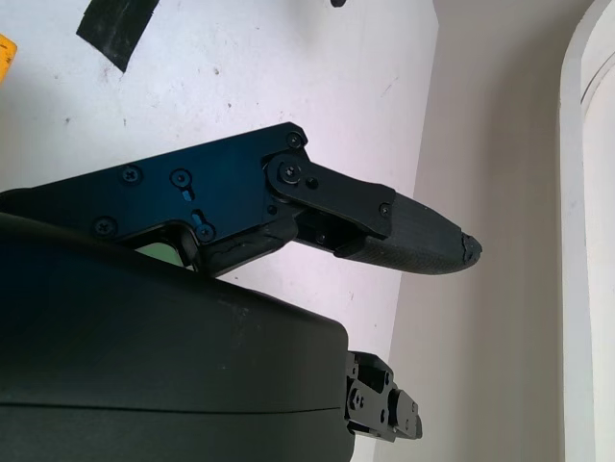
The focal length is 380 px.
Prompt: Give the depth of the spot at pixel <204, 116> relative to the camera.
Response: ~10.7 inches

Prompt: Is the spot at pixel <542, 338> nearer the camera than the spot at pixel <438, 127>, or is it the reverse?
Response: The spot at pixel <542, 338>

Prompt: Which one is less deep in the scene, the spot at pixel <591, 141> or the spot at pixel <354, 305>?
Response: The spot at pixel <354, 305>

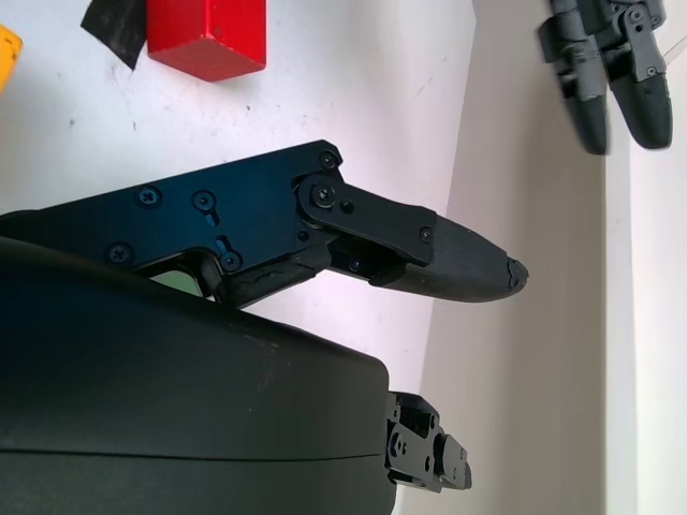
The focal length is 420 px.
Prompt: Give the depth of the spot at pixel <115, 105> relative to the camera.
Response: ~8.3 inches

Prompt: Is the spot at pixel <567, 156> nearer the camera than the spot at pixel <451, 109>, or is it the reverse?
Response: The spot at pixel <451, 109>

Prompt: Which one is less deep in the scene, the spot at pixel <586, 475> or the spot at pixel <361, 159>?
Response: The spot at pixel <361, 159>

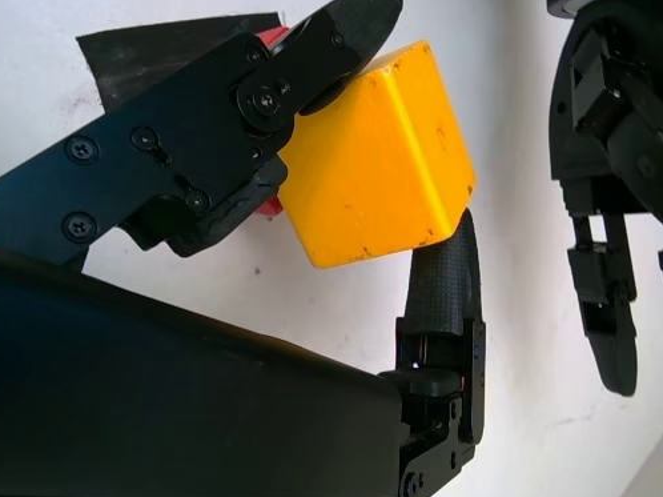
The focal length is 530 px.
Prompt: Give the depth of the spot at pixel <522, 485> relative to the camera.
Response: ~18.4 inches

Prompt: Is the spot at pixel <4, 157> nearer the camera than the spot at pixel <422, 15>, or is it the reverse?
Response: The spot at pixel <4, 157>

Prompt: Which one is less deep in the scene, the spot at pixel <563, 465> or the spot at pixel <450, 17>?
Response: The spot at pixel <450, 17>

